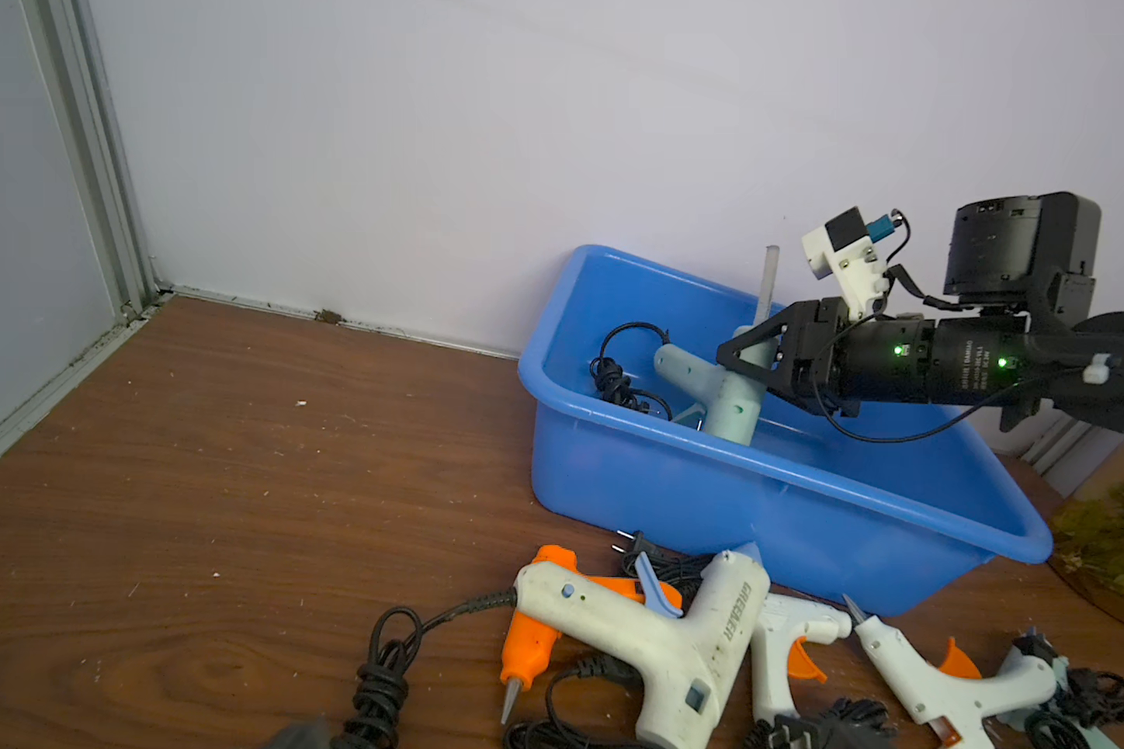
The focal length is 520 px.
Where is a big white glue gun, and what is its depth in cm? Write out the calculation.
Location: (686, 653)
Endpoints: (514, 587), (737, 672)
Span in the image = sqrt((737 - 514)^2 + (672 - 587)^2) = 239 px
Real span: about 14.2 cm
Distance from the camera = focal length * real span / span in the image = 520 * 14.2 / 239 = 30.9 cm
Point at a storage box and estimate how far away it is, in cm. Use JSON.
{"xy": [868, 521], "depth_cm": 37.2}
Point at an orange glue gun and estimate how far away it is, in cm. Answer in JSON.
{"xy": [531, 637], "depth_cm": 31.9}
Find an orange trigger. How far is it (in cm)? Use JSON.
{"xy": [800, 666], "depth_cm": 37.1}
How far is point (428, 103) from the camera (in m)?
0.488
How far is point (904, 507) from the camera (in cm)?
35.0
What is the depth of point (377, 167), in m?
0.520
